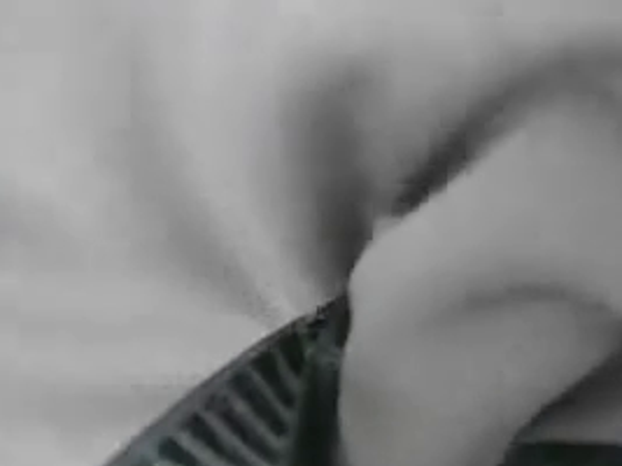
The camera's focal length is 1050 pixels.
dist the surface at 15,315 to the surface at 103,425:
2.0 cm.
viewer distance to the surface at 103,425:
16.4 cm.
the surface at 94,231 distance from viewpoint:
15.5 cm.
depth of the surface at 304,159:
13.9 cm.
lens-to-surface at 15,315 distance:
16.1 cm.
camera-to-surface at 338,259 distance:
14.3 cm.
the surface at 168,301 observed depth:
15.5 cm.
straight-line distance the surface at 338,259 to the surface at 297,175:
1.3 cm.
